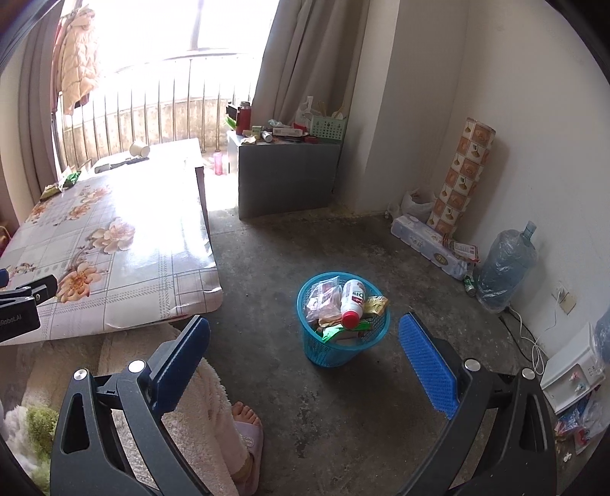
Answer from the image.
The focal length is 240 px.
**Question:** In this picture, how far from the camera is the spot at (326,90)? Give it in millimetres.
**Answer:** 1188

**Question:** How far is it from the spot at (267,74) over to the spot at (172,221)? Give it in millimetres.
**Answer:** 1161

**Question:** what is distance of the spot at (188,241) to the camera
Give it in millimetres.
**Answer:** 315

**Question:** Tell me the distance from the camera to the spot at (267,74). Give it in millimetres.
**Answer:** 1027

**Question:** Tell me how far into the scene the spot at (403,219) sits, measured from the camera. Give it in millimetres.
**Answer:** 1278

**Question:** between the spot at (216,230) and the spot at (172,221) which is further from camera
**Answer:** spot at (216,230)

